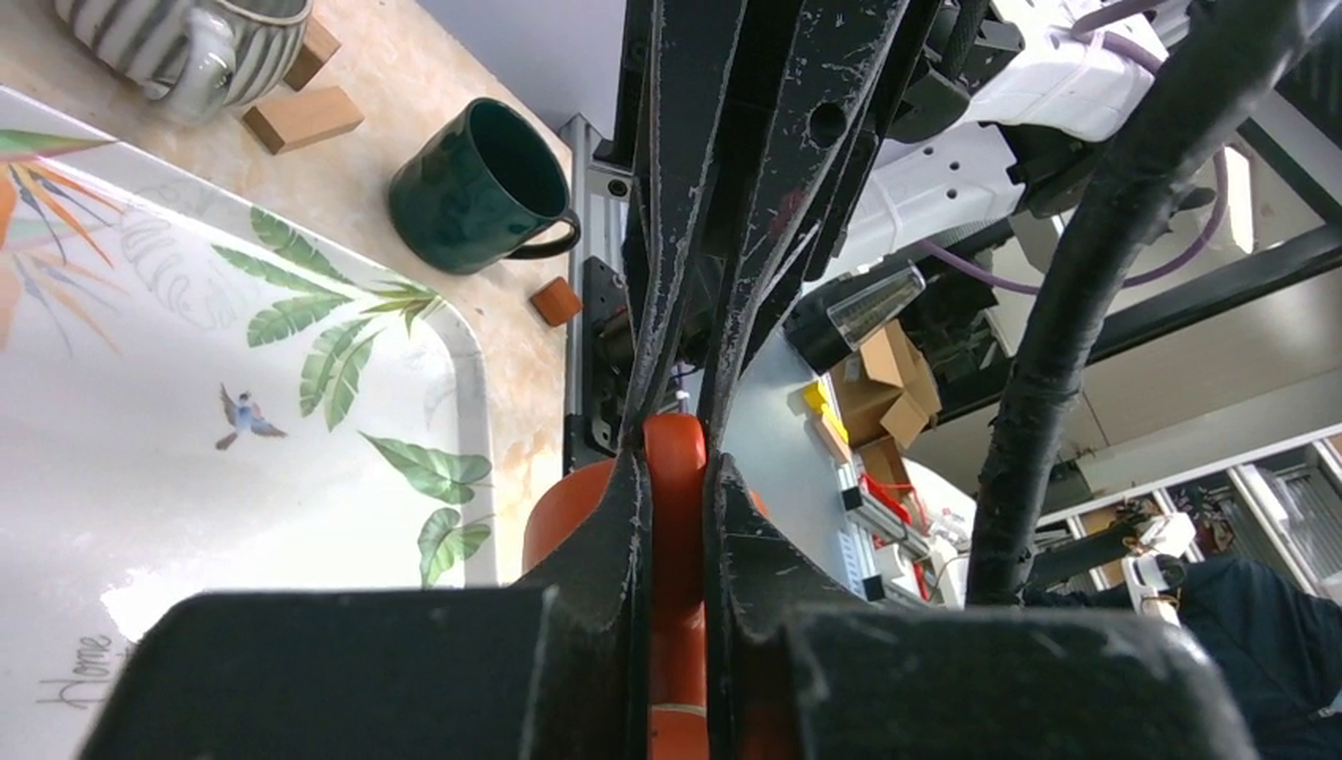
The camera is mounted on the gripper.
(1) A hand reaching in from which edge of the photo is less likely to knock the tray seen at <244, 423>, right or left?
Solution: right
(2) Would the wooden block seen at <291, 122> get closer to the centre if the camera's view shifted left?
Solution: yes
